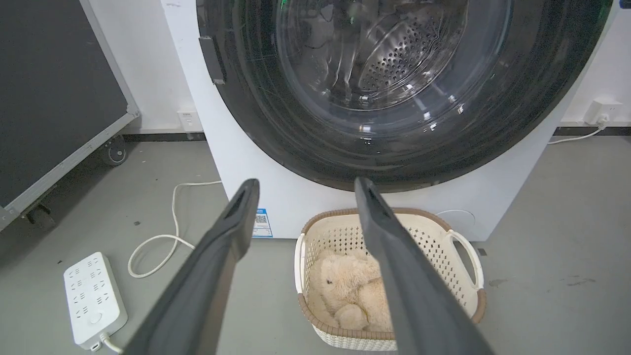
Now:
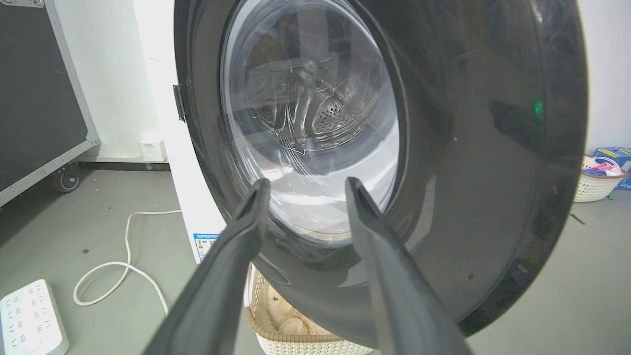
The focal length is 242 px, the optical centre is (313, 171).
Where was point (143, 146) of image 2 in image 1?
[181, 115]
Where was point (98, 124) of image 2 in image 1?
[137, 96]
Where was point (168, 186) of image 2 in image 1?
[207, 155]
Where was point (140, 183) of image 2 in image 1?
[182, 154]
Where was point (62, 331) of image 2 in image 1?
[120, 303]
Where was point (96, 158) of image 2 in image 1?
[140, 130]
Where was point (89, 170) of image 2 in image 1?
[135, 142]
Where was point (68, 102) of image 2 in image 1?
[104, 74]
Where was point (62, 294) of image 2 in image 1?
[118, 266]
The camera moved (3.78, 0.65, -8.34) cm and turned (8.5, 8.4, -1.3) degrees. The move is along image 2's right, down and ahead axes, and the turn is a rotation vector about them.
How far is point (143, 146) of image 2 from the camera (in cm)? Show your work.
Match in image 1: (181, 115)
Lens distortion: small
With the camera's turn undone = (181, 115) rotated by (-8.5, -8.4, 1.3) degrees = (136, 145)
Parallax in x = 136 - 143 = -7 px, too small to triangulate
Estimated depth ~ 104.2 cm
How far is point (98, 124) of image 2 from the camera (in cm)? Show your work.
Match in image 1: (137, 96)
Lens distortion: too large to triangulate
Estimated depth ~ 100.5 cm
